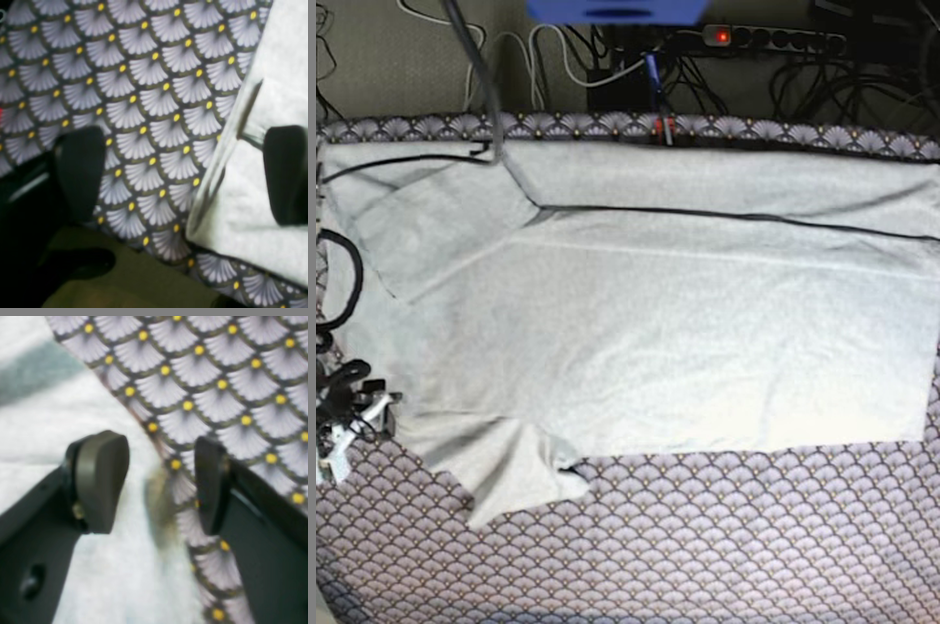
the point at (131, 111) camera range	7.5 in.
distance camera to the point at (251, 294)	6.7 in.
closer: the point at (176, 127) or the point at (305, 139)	The point at (305, 139).
